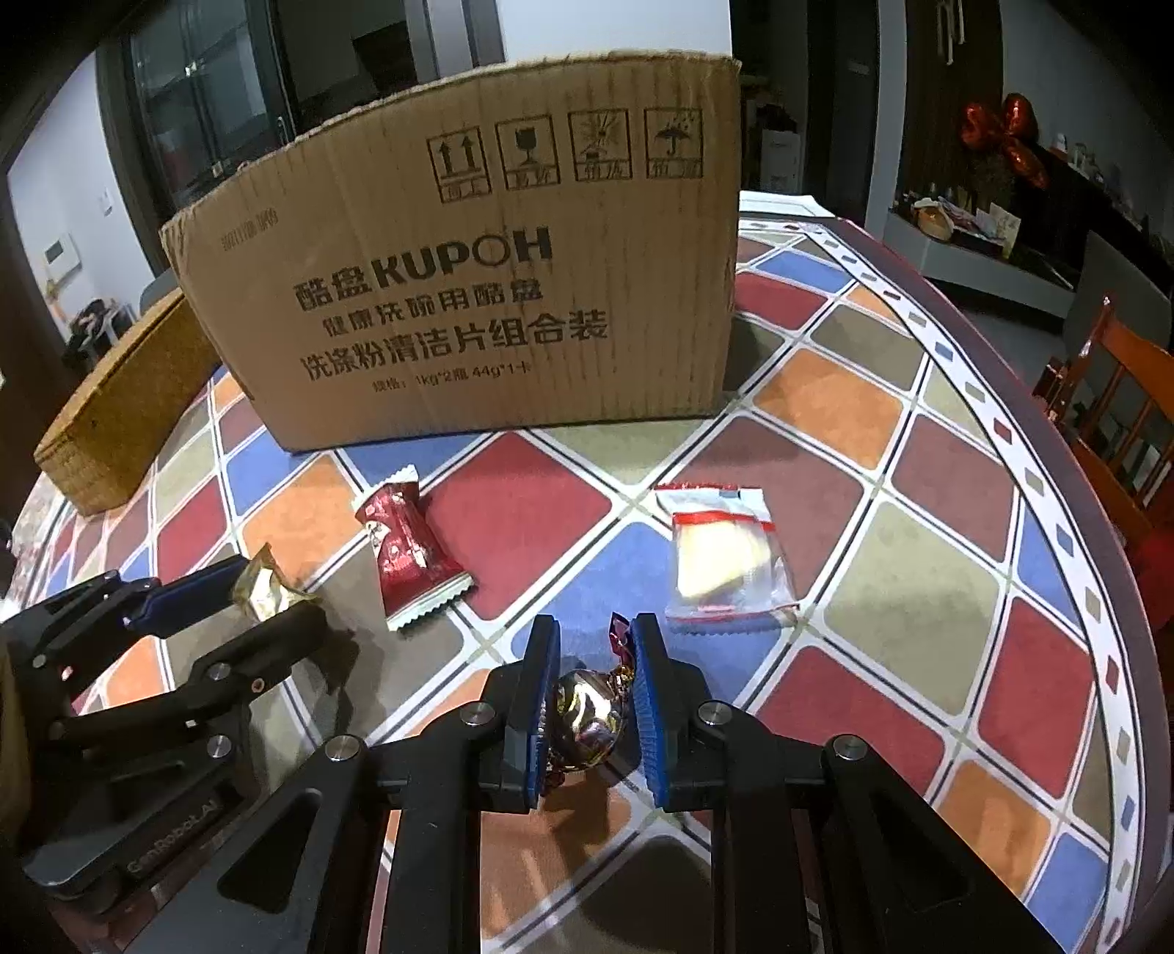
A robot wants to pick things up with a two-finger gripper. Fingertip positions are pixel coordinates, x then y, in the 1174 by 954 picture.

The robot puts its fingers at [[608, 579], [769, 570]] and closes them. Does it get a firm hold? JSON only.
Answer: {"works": false, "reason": "finger_hits_object"}

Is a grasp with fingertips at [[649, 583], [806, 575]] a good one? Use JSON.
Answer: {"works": true}

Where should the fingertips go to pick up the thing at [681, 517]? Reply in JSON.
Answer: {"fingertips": [[599, 544], [837, 553]]}

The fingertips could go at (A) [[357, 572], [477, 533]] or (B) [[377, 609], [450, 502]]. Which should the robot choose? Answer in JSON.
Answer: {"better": "A", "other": "slips"}

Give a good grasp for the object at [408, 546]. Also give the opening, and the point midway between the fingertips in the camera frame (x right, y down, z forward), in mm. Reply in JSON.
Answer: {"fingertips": [[357, 575], [467, 520]], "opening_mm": 50, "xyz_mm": [-70, 17, 163]}

